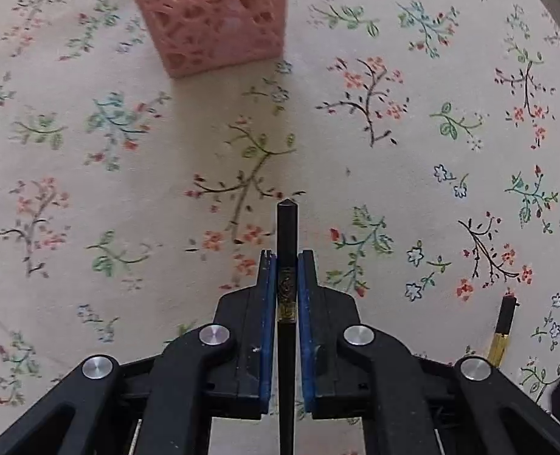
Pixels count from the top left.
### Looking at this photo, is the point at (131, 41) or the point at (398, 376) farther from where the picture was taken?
the point at (131, 41)

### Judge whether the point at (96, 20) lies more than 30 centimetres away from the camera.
no

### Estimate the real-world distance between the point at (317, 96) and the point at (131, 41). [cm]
12.0 centimetres

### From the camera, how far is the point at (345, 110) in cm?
19.3 centimetres

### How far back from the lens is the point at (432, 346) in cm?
17.6 centimetres

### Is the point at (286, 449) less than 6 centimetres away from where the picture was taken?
no

